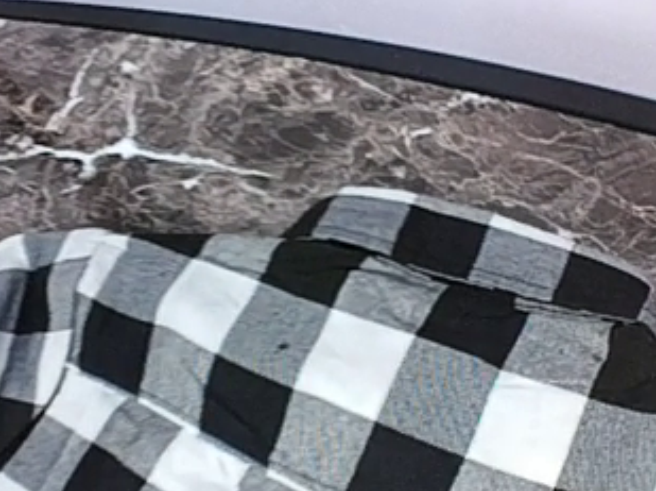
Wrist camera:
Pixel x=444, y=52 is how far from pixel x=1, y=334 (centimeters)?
Approx. 29.6 cm
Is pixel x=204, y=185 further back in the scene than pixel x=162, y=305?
Yes
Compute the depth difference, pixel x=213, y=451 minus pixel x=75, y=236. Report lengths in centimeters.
Approx. -5.8 cm
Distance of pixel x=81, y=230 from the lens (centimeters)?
Approx. 37.8 cm
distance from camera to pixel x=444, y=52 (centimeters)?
Approx. 41.1 cm
